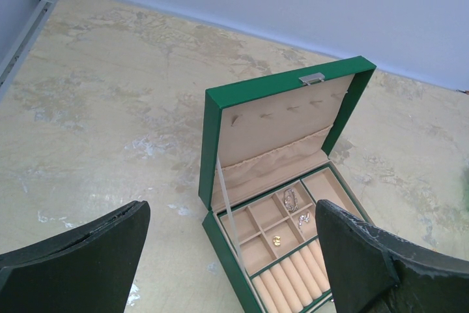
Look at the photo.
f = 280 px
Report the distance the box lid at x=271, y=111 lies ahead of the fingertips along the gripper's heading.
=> I'd say 0.177 meters.
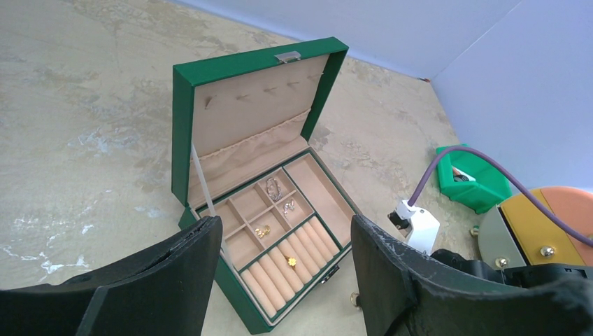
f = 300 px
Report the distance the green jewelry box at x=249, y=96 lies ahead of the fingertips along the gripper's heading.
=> I'd say 0.201 meters.
